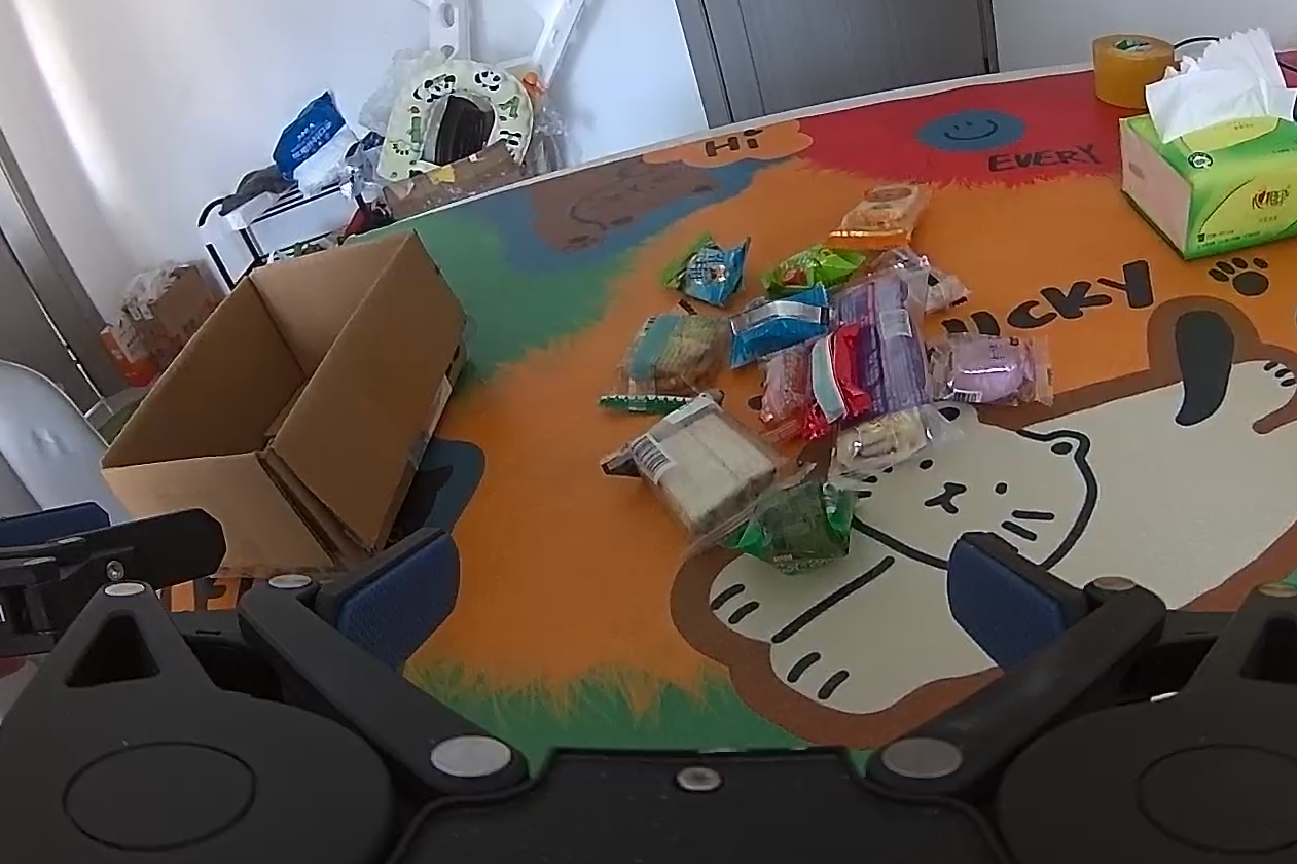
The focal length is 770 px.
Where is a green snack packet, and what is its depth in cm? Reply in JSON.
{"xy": [822, 265], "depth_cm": 44.4}
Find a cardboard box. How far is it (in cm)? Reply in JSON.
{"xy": [291, 423], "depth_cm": 31.4}
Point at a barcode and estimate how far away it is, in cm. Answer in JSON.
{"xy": [651, 461], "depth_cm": 34.3}
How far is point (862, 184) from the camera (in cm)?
57.2
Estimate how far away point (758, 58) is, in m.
2.021
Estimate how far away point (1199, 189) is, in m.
0.368
